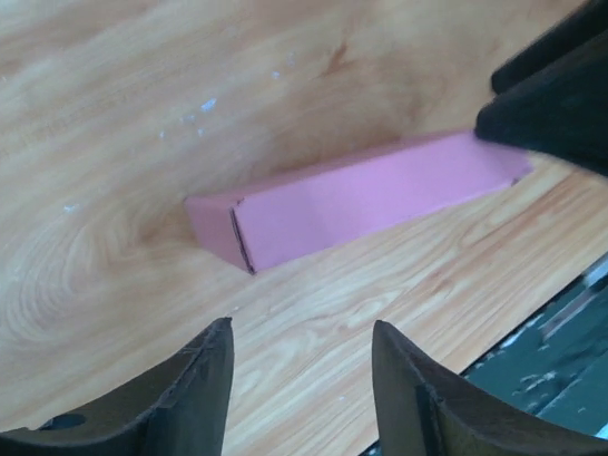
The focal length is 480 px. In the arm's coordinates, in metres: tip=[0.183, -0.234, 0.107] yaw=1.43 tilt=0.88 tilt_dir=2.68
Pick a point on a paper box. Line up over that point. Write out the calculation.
Paper box: at (272, 222)
Spot straight below the gripper: (227, 291)
Offset right in the picture ~ -0.004 m
Offset up in the picture ~ 0.033 m
Picture right, in the arm's axes = (cos(yaw), sin(yaw)) = (cos(1.43), sin(1.43)) = (0.140, 0.990)
Picture up, in the arm's axes = (-sin(yaw), cos(yaw)) = (-0.990, 0.140)
Move = offset right * picture right + offset up * picture up = -0.004 * (0.140, 0.990) + 0.033 * (-0.990, 0.140) = (-0.033, 0.001) m
Target = tip + move = (0.183, -0.234) + (-0.033, 0.001) = (0.150, -0.233) m
Length of the move = sqrt((-0.033)**2 + 0.001**2) = 0.033 m
Lined up before moving (within 0.02 m)? 0.033 >= 0.02, so no
